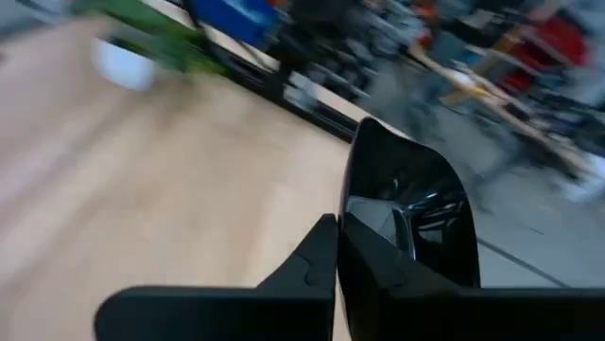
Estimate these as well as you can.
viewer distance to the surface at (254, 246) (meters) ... 0.401
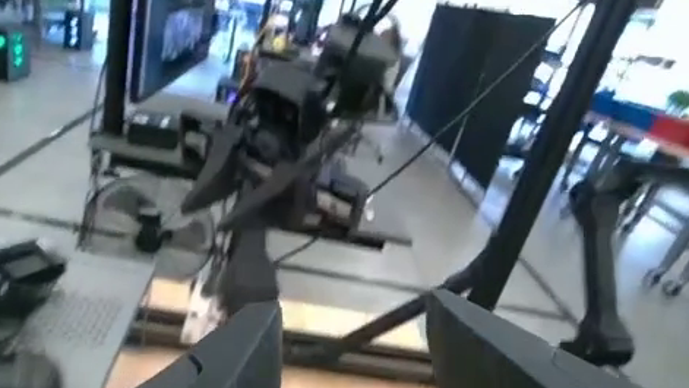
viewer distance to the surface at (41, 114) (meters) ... 3.585
